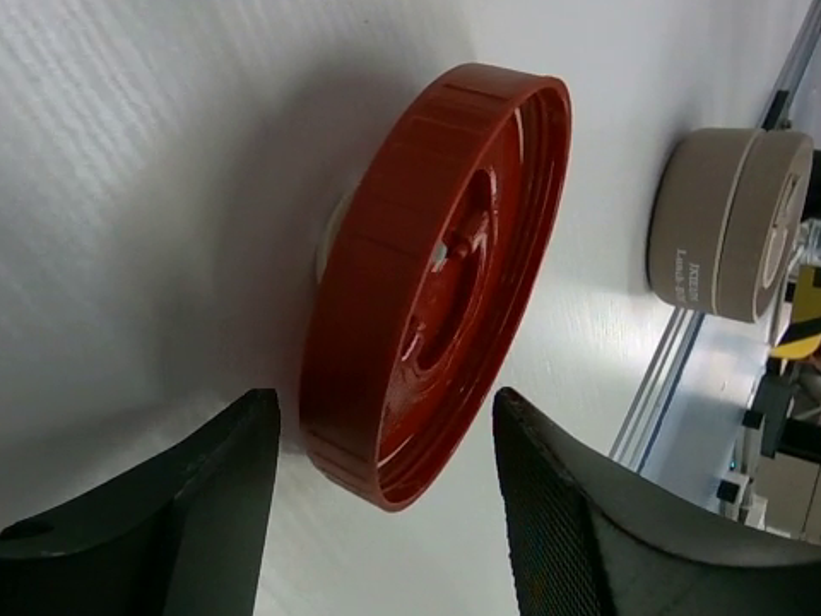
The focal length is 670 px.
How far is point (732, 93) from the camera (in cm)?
50.2
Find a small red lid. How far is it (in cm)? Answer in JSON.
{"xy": [460, 255], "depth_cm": 18.6}
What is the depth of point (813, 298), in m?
1.54
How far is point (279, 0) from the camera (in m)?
0.14
